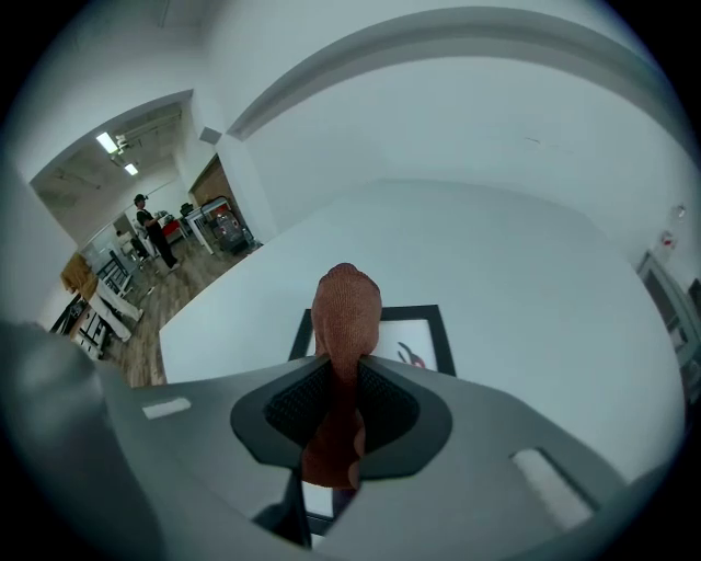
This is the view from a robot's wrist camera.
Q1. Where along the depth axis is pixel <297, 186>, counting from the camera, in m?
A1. 1.271

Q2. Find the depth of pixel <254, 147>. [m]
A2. 1.224

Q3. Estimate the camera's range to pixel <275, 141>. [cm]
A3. 106.5

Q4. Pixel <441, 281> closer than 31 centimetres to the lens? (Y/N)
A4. Y

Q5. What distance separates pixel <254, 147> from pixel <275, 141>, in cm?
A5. 37.7

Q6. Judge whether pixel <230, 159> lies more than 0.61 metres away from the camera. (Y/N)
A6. Y

